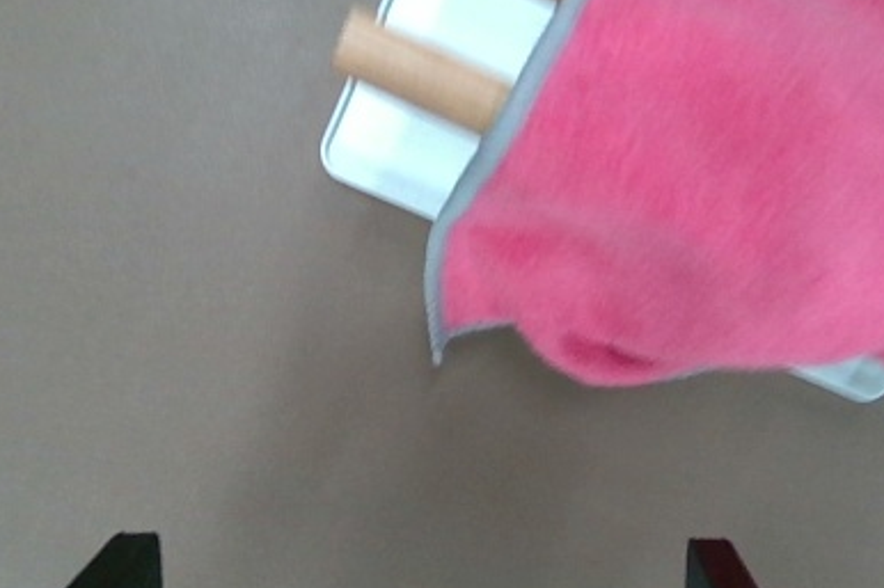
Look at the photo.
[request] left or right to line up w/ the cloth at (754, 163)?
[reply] right
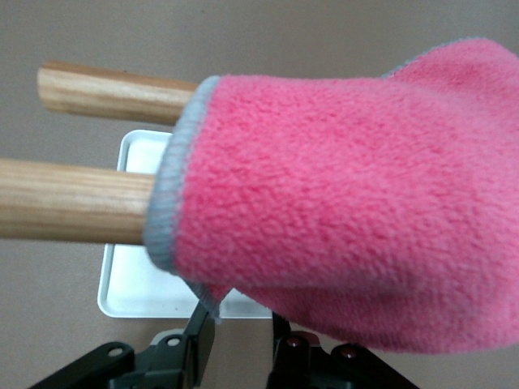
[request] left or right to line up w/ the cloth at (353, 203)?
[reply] right
